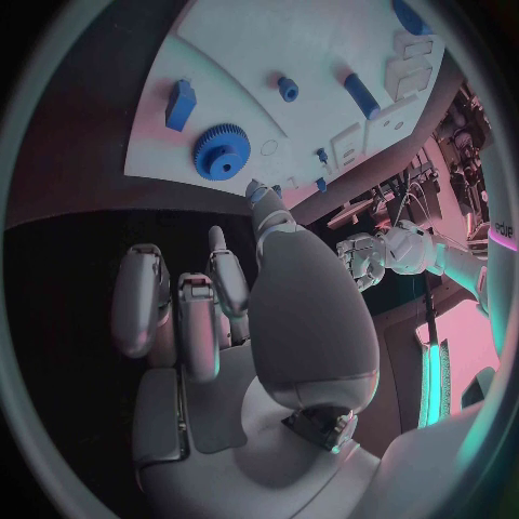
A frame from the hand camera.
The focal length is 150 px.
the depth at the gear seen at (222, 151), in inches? Somewhere near 4.8in.
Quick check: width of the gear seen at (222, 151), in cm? Roughly 5.8cm.
